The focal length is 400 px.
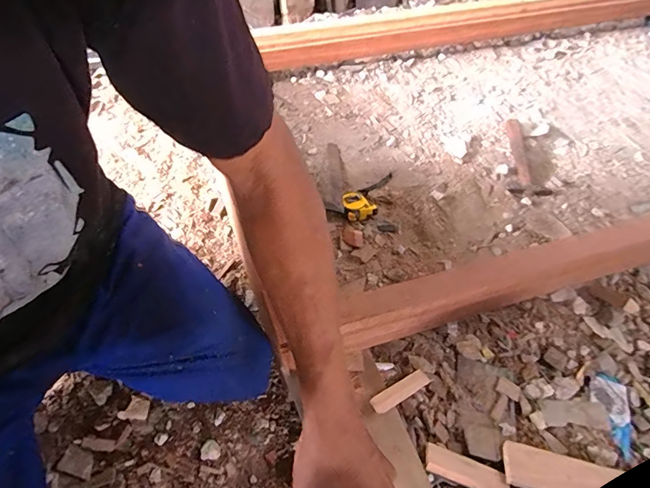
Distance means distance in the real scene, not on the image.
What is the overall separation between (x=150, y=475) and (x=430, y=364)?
45.0 centimetres

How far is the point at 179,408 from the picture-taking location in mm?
602

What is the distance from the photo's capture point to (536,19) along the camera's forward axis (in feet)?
4.39

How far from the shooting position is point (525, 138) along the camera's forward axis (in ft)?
3.70

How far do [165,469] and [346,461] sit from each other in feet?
1.14

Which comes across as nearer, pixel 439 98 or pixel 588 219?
pixel 588 219

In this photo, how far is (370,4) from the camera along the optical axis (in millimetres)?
1524

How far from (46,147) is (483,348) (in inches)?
26.87

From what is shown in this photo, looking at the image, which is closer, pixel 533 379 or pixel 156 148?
pixel 533 379

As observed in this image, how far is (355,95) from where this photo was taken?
1193 millimetres

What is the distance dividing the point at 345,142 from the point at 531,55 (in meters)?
0.82

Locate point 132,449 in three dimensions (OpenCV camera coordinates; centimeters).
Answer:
(-28.3, 30.1, 56.2)

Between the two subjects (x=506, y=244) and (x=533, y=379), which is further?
(x=506, y=244)

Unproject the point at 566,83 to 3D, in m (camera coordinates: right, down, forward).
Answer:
(0.742, -0.498, 1.332)

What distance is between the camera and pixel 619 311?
75.4cm

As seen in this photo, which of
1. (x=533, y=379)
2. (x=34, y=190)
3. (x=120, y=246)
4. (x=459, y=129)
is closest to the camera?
(x=34, y=190)

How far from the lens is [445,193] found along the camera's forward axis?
37.82 inches

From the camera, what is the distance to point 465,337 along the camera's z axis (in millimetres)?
710

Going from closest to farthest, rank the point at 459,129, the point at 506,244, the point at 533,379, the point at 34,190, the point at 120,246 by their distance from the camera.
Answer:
the point at 34,190 < the point at 120,246 < the point at 533,379 < the point at 506,244 < the point at 459,129

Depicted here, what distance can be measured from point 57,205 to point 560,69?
155.7 cm

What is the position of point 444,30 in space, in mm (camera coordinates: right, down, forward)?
(358, -649, 1265)

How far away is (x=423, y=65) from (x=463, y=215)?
63.8cm

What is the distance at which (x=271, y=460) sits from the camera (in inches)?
22.74
